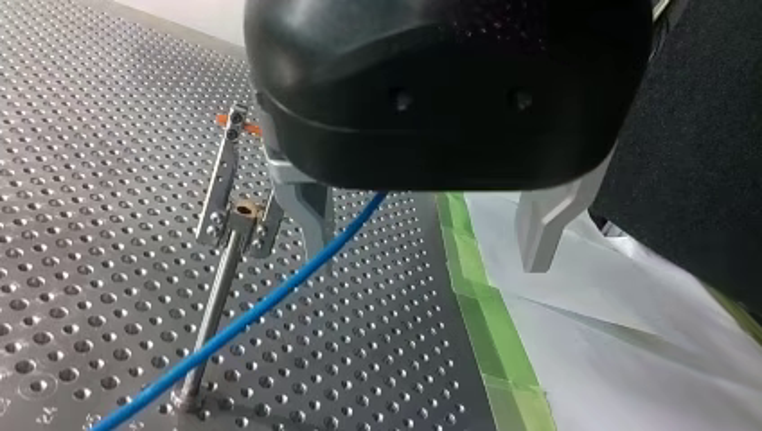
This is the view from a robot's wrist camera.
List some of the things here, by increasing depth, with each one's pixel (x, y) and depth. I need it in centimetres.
- metal post stand: [243, 218]; 23.2 cm
- green tape: [518, 403]; 39.1 cm
- white paper sheet: [617, 336]; 53.8 cm
- green tape: [737, 313]; 71.7 cm

